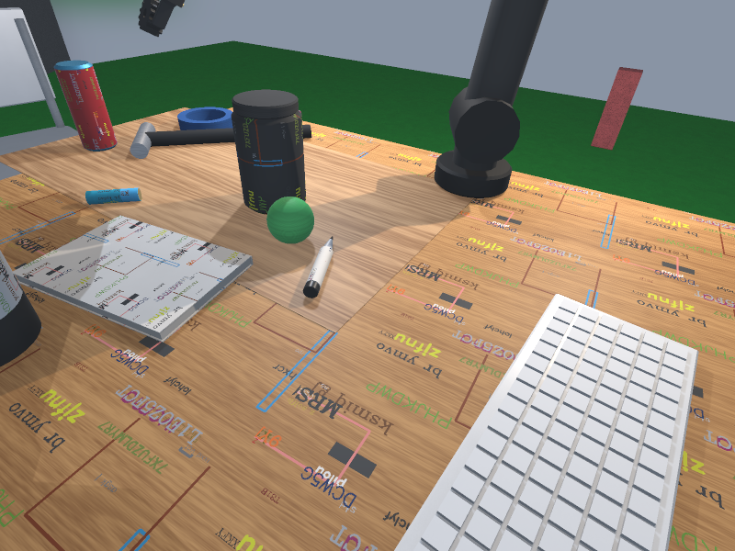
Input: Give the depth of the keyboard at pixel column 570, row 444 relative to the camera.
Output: 30.2 cm.
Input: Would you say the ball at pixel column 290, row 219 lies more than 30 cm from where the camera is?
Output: Yes.
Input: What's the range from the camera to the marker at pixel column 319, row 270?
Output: 45.7 cm.
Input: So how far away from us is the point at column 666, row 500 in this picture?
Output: 27.7 cm.
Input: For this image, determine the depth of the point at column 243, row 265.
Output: 47.3 cm.
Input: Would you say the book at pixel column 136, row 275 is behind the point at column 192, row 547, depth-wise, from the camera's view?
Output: Yes.
